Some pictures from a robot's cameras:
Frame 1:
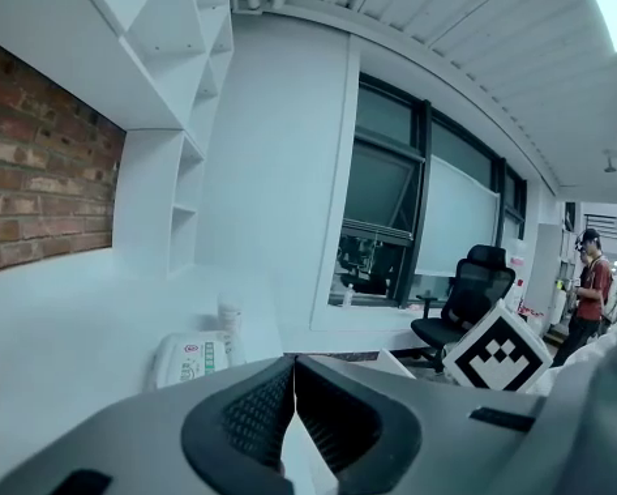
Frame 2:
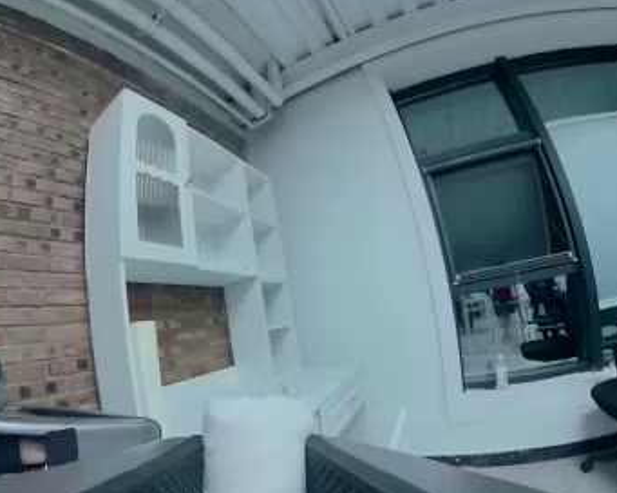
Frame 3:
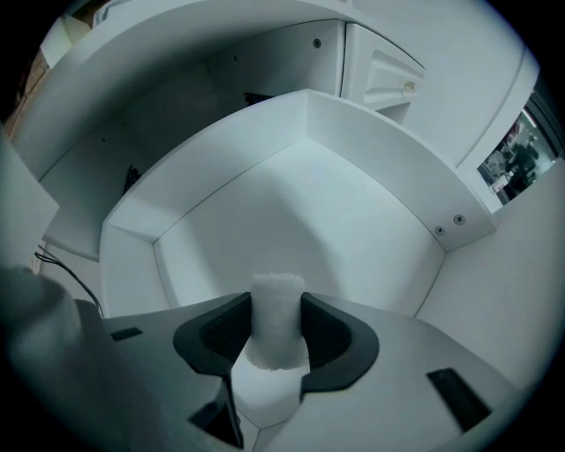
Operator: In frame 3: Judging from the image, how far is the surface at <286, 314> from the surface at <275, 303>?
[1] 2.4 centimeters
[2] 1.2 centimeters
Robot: [2]
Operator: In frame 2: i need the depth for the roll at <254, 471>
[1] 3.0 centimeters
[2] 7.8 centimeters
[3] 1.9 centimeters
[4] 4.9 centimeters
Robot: [2]
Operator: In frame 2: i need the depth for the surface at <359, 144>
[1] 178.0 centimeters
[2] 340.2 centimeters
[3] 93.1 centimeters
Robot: [1]
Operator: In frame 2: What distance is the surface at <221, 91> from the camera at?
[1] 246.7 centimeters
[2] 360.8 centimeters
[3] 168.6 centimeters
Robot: [3]
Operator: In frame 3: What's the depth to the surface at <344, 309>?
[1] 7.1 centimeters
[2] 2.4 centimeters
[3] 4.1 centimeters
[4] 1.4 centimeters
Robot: [1]
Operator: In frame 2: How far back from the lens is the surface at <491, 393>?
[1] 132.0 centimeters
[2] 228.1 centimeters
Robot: [1]
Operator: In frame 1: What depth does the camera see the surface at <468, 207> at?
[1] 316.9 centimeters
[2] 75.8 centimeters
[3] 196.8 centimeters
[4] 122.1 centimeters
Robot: [3]
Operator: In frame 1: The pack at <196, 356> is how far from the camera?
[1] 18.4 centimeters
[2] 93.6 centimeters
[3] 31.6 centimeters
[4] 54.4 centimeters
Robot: [1]
